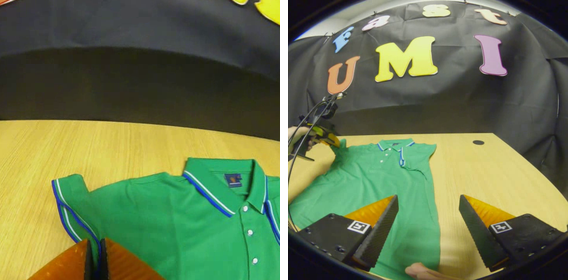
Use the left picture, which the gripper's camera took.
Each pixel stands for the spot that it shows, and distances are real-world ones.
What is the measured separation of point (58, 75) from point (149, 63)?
0.16m

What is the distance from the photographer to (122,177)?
24.8cm

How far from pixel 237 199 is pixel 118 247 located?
19.5cm

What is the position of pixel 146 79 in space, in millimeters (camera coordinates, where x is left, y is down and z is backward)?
(-17, -121, -317)

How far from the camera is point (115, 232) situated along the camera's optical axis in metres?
0.17

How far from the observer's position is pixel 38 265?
0.405ft

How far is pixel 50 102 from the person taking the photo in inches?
13.27

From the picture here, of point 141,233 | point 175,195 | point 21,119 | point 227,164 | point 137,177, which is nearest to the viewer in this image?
point 141,233

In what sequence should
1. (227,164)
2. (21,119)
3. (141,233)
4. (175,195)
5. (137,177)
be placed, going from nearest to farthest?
(141,233)
(175,195)
(137,177)
(227,164)
(21,119)

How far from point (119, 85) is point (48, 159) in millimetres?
190

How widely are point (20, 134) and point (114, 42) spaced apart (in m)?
0.26

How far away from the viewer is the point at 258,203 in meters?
0.23

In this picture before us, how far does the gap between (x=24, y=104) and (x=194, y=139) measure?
0.35m

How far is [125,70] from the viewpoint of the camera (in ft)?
1.00

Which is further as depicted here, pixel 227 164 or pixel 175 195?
pixel 227 164

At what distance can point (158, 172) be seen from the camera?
0.875ft

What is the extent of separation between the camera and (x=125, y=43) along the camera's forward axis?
0.27m

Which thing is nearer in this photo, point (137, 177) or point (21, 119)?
point (137, 177)

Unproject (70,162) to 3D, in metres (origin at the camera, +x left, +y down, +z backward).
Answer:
(0.103, 0.036, -0.262)

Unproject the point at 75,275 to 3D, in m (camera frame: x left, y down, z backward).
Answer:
(0.030, 0.080, -0.069)

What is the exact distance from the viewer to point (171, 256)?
5.94 inches

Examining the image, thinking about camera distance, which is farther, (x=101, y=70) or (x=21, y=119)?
(x=21, y=119)

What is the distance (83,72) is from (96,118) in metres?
0.11
